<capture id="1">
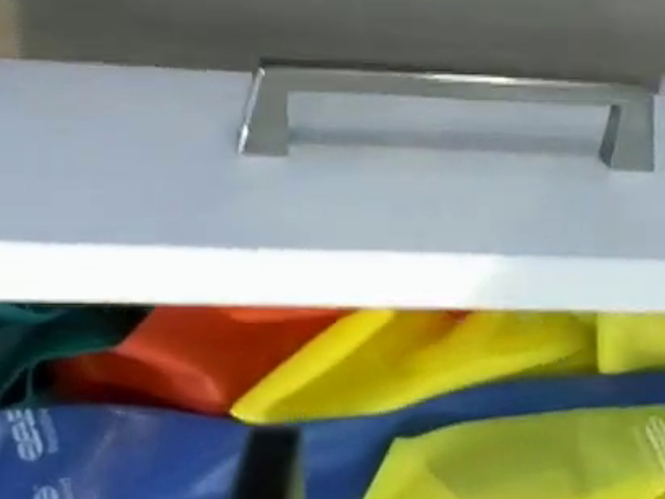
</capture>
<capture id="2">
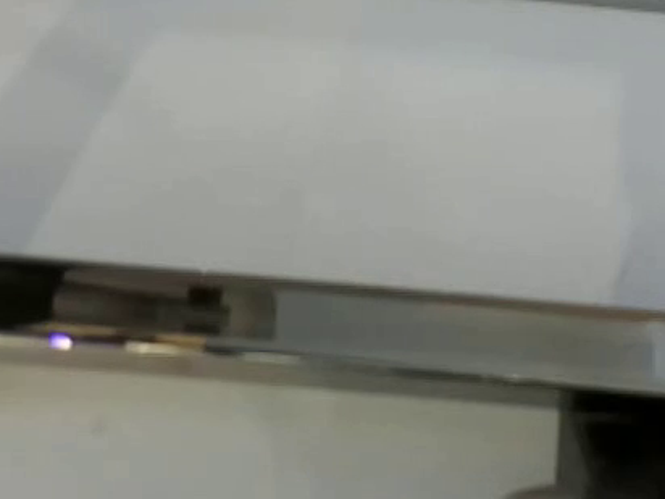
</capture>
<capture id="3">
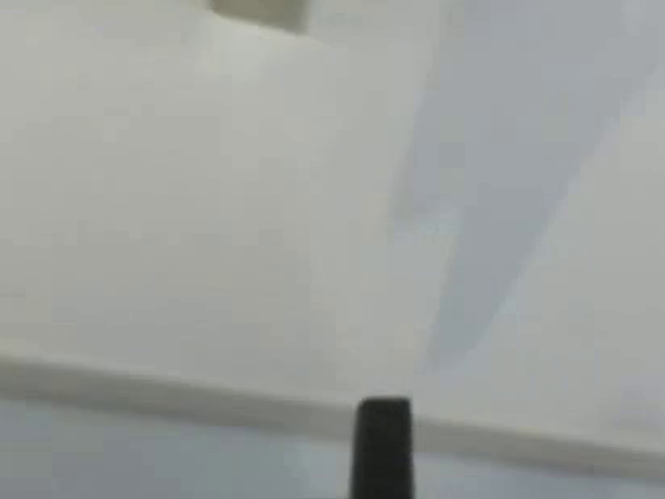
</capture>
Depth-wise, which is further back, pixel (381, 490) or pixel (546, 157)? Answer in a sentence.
My answer is pixel (546, 157).
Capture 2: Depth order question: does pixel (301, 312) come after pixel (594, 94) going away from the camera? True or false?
False.
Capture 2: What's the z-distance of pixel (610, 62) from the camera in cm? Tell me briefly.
Estimated at 21.5 centimeters.
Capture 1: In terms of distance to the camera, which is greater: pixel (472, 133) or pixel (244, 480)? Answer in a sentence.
I think pixel (472, 133).
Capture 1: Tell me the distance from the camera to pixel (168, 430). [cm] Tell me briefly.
Around 40.8 centimeters.
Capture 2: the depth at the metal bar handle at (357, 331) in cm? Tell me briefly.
15.8 centimeters.
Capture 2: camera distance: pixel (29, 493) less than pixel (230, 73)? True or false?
True.
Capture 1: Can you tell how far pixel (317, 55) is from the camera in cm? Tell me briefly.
Roughly 122.0 centimeters from the viewpoint.
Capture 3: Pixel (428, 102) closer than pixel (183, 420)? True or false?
False.
